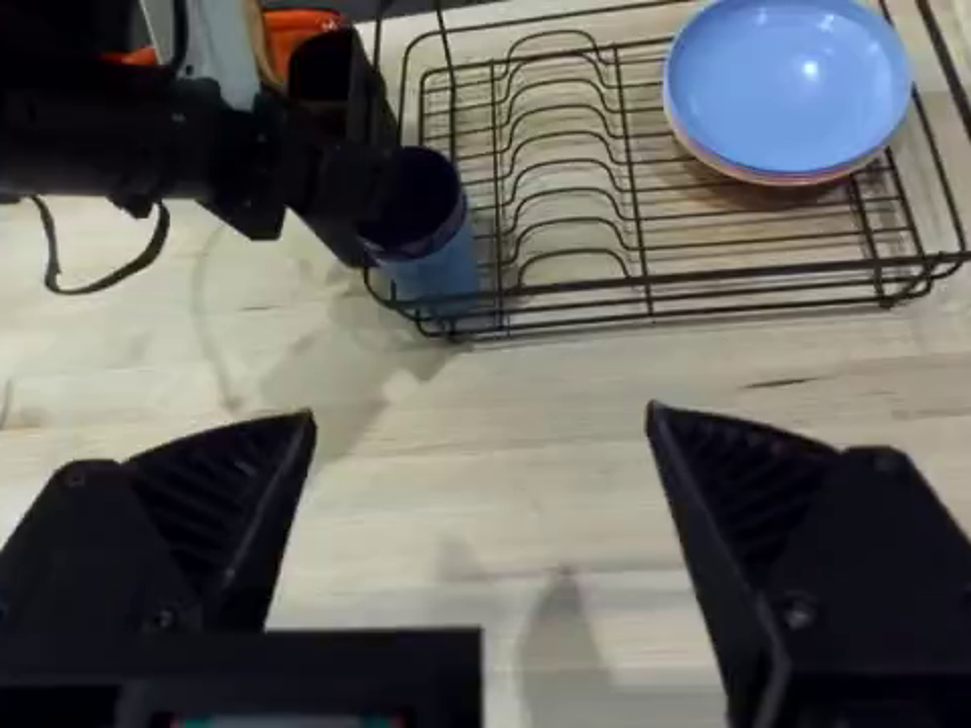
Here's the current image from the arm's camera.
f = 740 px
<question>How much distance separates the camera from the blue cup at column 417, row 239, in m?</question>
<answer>0.457 metres</answer>
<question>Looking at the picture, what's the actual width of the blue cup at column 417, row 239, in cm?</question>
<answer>6.7 centimetres</answer>
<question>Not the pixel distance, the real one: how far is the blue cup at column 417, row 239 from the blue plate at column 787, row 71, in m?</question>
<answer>0.344 metres</answer>
